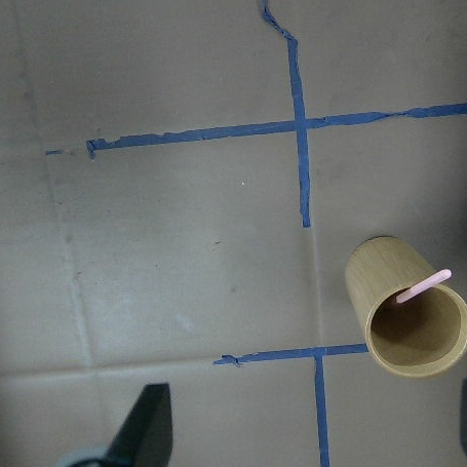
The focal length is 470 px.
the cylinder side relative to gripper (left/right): Right.
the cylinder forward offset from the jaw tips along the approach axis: 25 centimeters.
